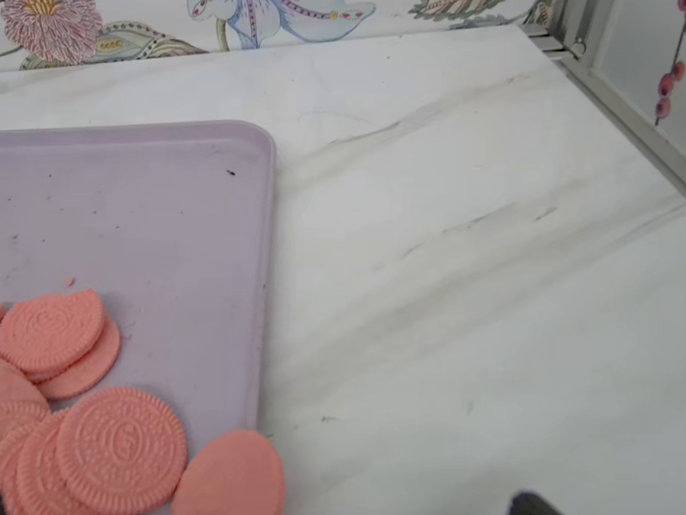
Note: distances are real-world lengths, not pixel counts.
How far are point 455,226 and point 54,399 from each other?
201mm

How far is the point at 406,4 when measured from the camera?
47.7 cm

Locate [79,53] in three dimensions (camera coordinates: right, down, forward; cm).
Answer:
(-25.4, -18.3, 45.0)

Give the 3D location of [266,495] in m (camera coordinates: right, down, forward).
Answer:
(-0.023, 0.063, 0.148)

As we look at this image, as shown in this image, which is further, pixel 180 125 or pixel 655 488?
pixel 180 125

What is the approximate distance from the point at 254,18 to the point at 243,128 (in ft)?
0.623

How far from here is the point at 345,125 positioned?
0.344 metres

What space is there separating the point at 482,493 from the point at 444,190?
0.517ft

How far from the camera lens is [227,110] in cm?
35.7

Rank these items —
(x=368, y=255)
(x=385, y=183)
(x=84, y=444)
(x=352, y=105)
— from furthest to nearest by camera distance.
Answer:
(x=352, y=105), (x=385, y=183), (x=368, y=255), (x=84, y=444)

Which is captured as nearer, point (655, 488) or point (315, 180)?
point (655, 488)

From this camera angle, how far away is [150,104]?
0.364m

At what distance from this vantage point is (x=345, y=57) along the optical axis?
42.0cm

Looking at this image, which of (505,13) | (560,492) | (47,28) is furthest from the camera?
(505,13)

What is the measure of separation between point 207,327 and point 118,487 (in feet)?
0.243

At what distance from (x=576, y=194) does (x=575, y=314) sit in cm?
8.4

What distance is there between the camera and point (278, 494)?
14.7 cm

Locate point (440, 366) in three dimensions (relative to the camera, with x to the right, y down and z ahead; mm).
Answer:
(36, 40, 214)

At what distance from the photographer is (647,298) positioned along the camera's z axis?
0.246 metres

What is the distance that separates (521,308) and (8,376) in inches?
8.23

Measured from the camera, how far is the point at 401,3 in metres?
0.475

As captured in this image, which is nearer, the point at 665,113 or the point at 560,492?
the point at 560,492

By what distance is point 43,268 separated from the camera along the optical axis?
0.238m
